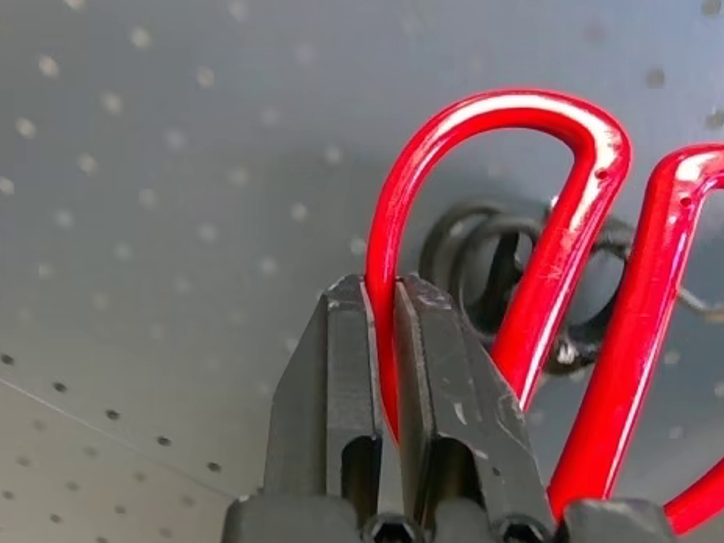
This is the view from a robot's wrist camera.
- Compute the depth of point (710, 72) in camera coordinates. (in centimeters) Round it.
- 19 cm.
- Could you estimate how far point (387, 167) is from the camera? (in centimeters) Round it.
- 21 cm, roughly.
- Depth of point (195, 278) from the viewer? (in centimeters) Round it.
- Point (195, 278) sits about 22 cm away.
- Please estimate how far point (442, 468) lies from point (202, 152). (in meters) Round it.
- About 0.16 m apart.
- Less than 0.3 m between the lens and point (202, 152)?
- yes
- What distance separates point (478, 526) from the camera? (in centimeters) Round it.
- Around 6 cm.
